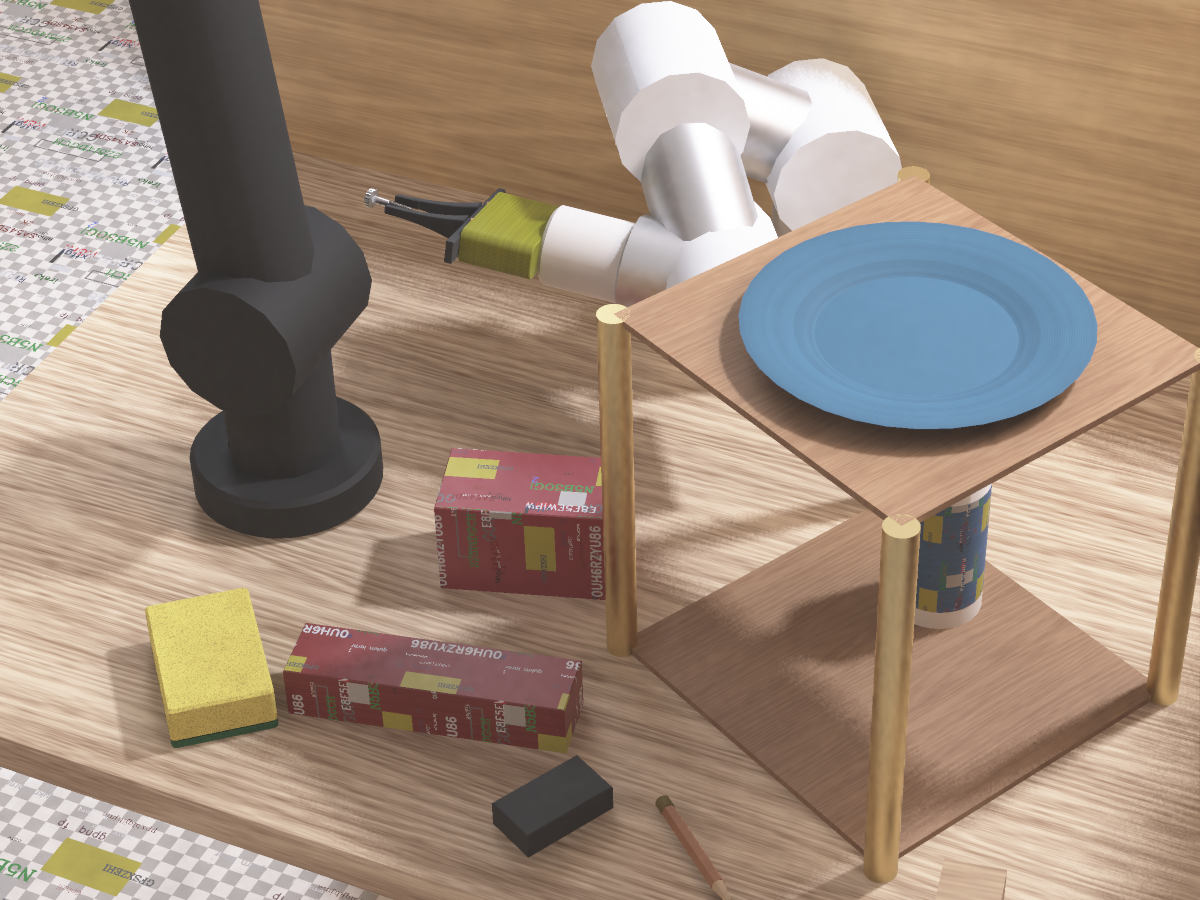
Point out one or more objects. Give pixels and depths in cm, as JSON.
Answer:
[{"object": "sponge", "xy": [211, 667], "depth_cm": 173.7}]

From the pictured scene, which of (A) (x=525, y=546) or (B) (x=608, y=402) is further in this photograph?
(A) (x=525, y=546)

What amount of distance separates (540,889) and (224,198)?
0.509 m

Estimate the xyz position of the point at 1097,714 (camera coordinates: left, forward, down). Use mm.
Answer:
(-330, 1722, 175)

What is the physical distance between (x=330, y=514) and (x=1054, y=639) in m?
0.525

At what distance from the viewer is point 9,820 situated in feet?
9.625

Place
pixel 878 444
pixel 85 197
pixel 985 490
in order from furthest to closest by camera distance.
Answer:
pixel 85 197 > pixel 985 490 > pixel 878 444

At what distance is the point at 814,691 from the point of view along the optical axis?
1746mm

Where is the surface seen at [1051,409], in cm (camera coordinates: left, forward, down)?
(-26.6, 153.2, -2.4)

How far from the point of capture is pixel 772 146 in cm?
189.9

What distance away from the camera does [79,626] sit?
1.824 meters

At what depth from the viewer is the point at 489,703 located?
1.700 metres

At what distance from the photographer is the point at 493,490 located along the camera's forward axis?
71.34 inches

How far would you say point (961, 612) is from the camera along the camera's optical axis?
178.6 centimetres

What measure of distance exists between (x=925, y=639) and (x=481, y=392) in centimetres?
43.5

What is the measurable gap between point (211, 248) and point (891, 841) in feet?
2.005

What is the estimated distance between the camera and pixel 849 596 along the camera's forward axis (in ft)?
5.973

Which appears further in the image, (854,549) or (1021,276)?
(854,549)
